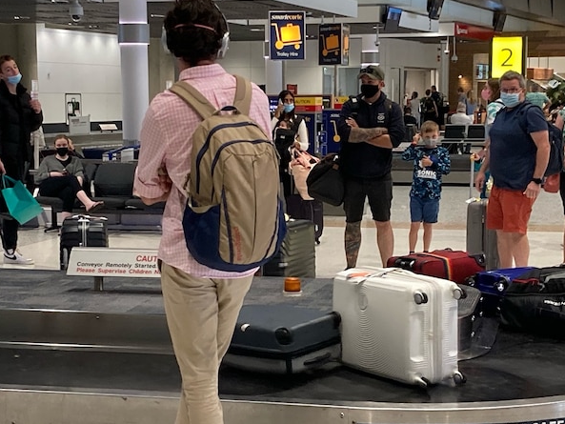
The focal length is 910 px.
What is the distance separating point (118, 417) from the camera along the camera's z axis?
152 inches

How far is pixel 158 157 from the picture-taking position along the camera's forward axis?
282 centimetres

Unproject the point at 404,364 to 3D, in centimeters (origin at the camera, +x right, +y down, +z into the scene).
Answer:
(52, 65, 390)

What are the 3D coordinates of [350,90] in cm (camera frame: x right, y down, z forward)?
(265, -478, 3575)

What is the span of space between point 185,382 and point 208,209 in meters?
0.58

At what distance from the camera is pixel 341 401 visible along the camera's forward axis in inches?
147

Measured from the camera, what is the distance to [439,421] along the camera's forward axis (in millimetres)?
3626

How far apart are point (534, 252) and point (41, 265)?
452 centimetres

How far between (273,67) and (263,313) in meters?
19.3

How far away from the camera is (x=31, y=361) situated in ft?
14.8

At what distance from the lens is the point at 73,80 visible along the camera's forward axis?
1115 inches

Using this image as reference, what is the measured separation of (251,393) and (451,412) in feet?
2.80

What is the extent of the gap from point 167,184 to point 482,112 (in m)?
23.4

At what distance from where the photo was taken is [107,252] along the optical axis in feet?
16.8

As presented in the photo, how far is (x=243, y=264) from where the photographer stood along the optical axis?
2.77 m

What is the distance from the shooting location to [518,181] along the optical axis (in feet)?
19.2

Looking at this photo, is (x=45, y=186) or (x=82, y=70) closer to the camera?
(x=45, y=186)

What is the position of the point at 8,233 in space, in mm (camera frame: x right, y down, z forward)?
(-2421, 193, 8096)

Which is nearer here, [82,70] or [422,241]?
[422,241]

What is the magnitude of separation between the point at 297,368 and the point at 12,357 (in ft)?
5.01

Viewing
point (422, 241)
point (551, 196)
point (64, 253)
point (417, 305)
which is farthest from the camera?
point (551, 196)

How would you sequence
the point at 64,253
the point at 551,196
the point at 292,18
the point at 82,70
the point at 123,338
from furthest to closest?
the point at 82,70 > the point at 292,18 > the point at 551,196 > the point at 64,253 > the point at 123,338

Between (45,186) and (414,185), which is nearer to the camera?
(414,185)
